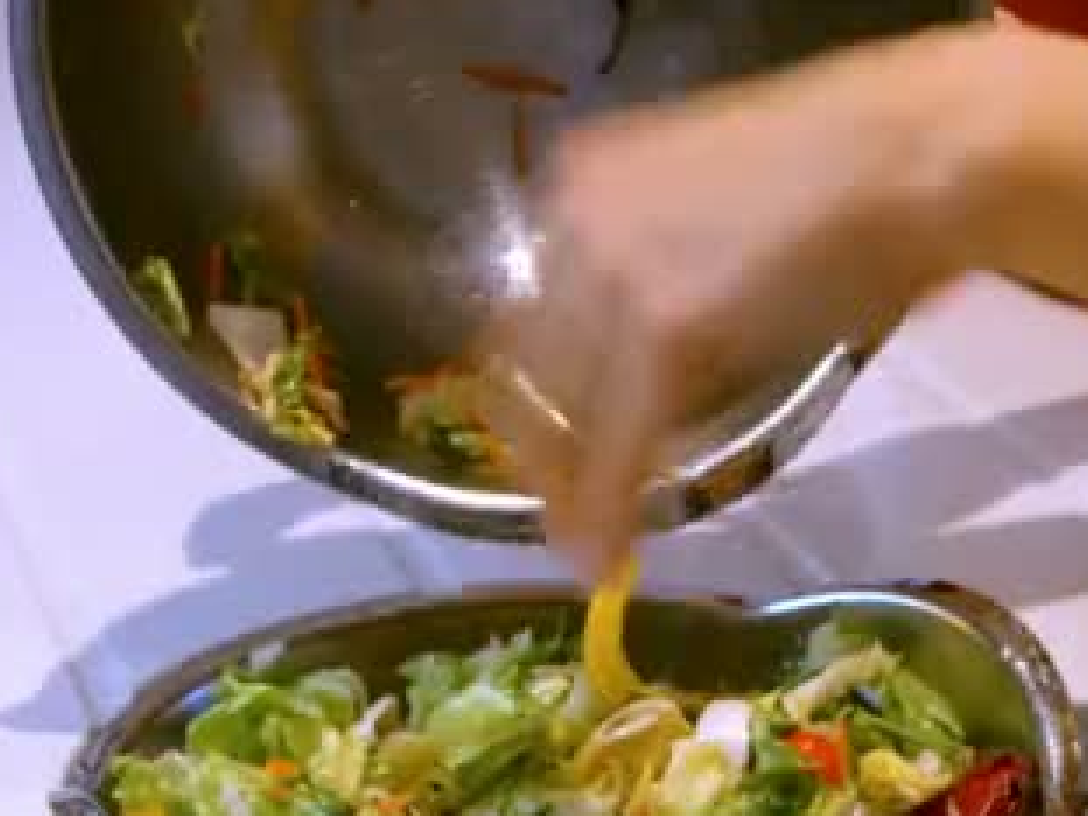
> Roughly how far is the green lettuce located at (239,814) from the yellow pepper piece located at (610,639) in the actual scene?
[1] 0.126 meters [2] 0.260 meters
1
> Roughly how far is the point at (271,43) from the point at (851,169) in the actual scene?
[1] 0.149 meters [2] 0.302 meters [3] 0.610 meters [4] 1.231 meters
2
> Roughly how far is the point at (337,775) from the point at (19,306) in the actual scene?
[1] 0.369 meters [2] 0.192 meters [3] 0.709 meters
1
> the depth at the green lettuce located at (239,814)?
[1] 0.670 meters [2] 1.018 meters
2
> Compute the depth of the yellow pepper piece located at (610,639) in camera coordinates.
[1] 1.091 meters [2] 1.548 meters
1
> what depth is the point at (271,43) at
[1] 1.172 meters [2] 2.473 meters [3] 0.555 meters [4] 0.263 meters
1
> Please tell me the depth of the point at (851,169) as seen from the camera.
[1] 0.276 meters [2] 0.413 meters [3] 0.620 meters [4] 0.929 meters
4
> How far does the camera sit from the point at (19,306)?
[1] 2.617 meters [2] 1.361 meters
2
